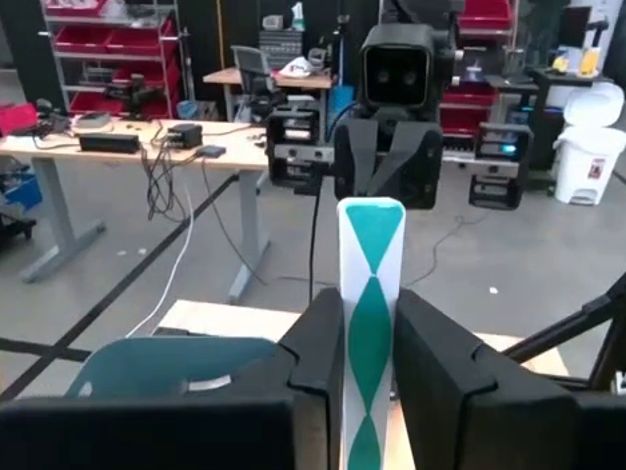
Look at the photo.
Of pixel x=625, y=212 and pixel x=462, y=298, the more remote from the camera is pixel x=625, y=212.
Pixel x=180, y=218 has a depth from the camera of 3.25 m.
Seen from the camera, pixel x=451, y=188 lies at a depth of 3.82 m.
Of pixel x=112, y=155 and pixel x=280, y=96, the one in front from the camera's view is pixel x=112, y=155.
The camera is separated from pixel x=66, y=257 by 2.74 m.
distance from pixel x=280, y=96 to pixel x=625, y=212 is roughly 2.90 m
